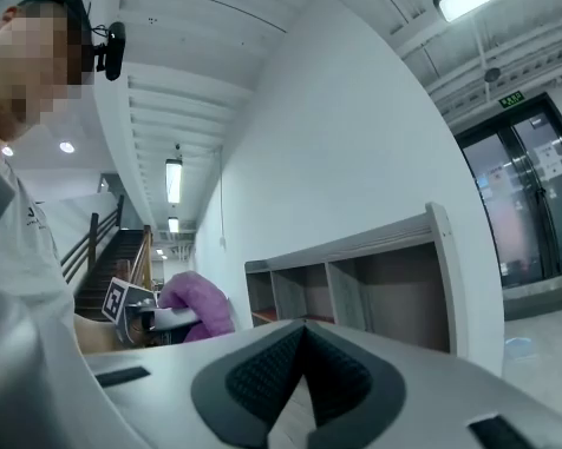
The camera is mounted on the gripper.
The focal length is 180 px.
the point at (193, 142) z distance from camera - 2.1 metres
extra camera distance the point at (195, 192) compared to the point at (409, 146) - 2.9 metres
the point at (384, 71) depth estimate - 0.3 metres
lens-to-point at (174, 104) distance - 1.5 metres
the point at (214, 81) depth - 1.3 metres
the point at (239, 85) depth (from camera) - 1.4 metres
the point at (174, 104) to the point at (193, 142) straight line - 0.6 metres
